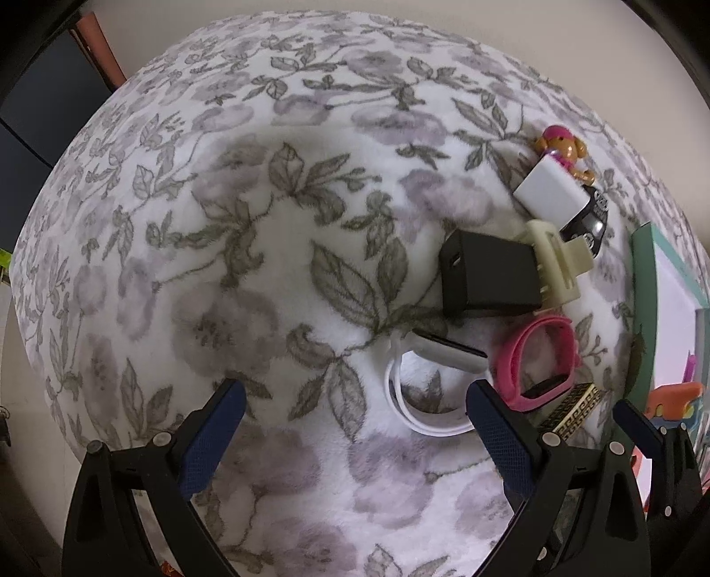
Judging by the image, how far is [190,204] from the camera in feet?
0.535

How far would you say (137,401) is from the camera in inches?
5.31

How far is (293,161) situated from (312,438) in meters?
0.176

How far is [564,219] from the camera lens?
0.133 metres

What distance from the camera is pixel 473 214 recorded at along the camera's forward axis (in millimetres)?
158

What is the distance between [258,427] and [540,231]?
0.192 m

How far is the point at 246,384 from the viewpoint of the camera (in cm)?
13.8

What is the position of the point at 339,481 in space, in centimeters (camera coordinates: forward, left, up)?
(12.7, 0.8, -9.6)

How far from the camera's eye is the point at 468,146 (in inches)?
6.72

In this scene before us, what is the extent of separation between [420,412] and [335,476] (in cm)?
5.8

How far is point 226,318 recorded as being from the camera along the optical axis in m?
0.146

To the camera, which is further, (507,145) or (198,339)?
(507,145)

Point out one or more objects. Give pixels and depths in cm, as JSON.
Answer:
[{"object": "white silicone wristband", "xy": [426, 400], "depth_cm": 13.6}]

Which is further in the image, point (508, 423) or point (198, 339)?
point (198, 339)

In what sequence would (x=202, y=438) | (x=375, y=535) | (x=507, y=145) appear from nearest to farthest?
(x=202, y=438) → (x=375, y=535) → (x=507, y=145)

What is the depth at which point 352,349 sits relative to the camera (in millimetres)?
142

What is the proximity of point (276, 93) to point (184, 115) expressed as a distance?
104 millimetres

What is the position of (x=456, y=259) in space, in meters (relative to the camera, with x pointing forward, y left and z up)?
(0.129, -0.051, 0.023)
